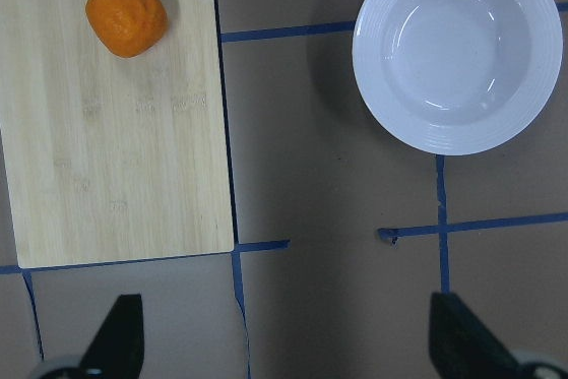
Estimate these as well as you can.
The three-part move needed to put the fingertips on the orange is 0.124 m left, 0.136 m up and 0.284 m forward.
